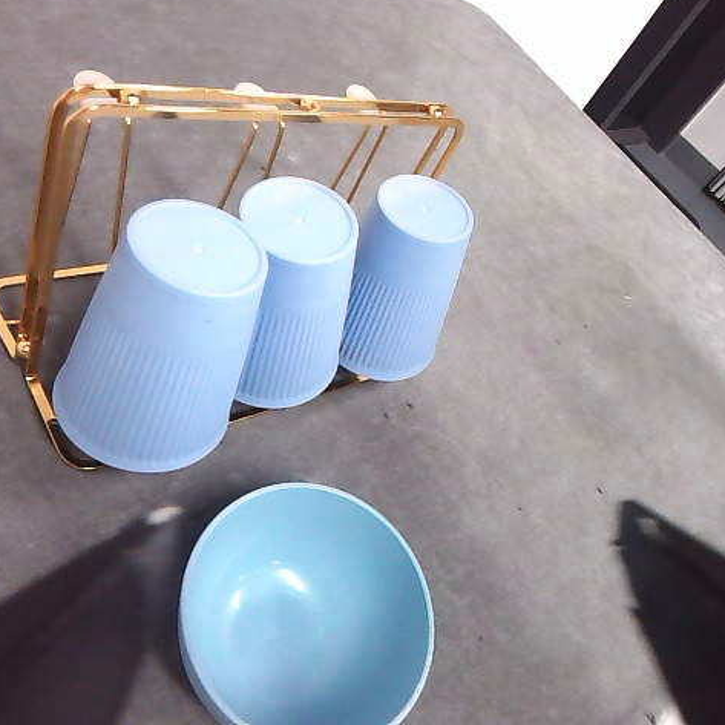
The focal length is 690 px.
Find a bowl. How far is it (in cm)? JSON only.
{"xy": [305, 616], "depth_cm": 35.7}
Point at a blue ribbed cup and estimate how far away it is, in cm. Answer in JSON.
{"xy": [146, 380], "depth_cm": 29.1}
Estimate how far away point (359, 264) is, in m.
0.392
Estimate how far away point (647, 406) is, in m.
0.634
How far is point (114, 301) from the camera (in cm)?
27.8
